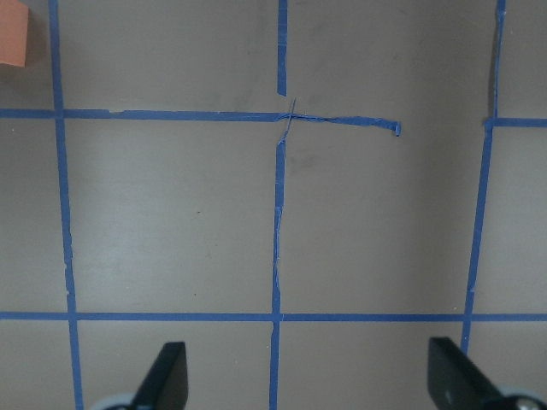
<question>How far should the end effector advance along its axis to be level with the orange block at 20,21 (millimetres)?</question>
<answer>Roughly 265 millimetres.</answer>
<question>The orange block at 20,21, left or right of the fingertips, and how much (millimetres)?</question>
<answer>276 millimetres left.</answer>
